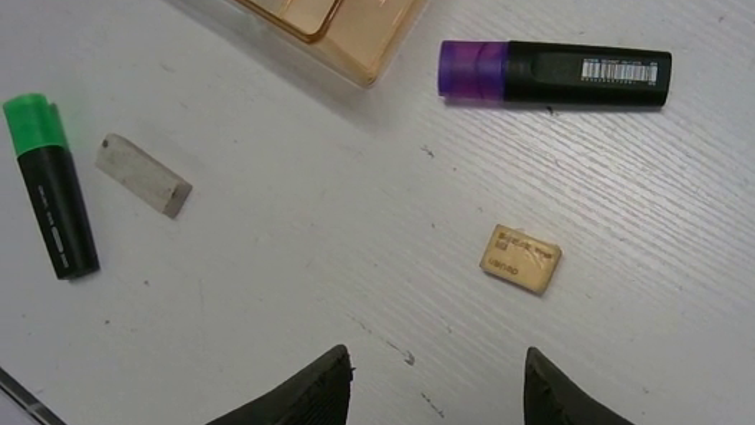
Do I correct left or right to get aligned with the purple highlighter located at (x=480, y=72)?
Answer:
Right
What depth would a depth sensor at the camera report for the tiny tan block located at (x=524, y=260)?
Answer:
25.9 centimetres
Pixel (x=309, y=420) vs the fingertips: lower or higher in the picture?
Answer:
Lower
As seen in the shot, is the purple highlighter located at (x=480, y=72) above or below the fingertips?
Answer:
Above
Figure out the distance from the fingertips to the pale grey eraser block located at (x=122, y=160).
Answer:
25.5 centimetres
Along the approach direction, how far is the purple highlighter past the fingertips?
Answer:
16.3 centimetres
